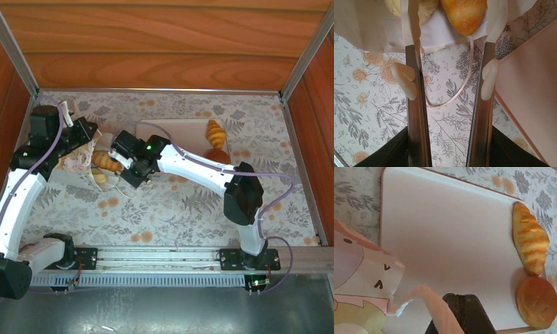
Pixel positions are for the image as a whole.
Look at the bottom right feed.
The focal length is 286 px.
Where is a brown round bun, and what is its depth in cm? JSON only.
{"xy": [536, 302], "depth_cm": 50.7}
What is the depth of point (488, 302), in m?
0.487
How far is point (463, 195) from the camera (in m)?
0.535
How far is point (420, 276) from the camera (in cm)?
41.7
